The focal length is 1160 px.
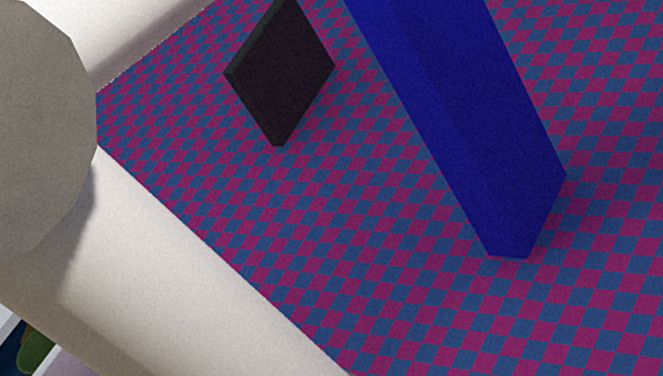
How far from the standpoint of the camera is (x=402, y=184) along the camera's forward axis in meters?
2.329

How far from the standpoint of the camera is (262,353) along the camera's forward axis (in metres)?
0.469

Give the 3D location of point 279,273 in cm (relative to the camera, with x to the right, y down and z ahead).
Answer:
(-10.3, 17.0, 231.4)

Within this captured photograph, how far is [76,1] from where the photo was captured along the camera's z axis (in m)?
0.389

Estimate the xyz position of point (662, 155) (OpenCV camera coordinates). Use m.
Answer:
(0.588, -0.058, 2.056)

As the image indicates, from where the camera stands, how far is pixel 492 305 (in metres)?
1.996

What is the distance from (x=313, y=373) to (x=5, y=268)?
15.4cm

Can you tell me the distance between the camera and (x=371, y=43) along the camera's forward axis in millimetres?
1765

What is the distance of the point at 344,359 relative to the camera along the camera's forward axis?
2.068 metres

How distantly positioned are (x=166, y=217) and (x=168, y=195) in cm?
227.4

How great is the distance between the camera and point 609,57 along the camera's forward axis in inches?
90.83

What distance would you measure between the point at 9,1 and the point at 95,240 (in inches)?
3.69

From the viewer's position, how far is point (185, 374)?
44.8cm

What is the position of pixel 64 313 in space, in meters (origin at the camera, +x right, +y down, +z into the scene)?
(-0.096, 0.045, 0.414)

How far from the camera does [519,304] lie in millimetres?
1969
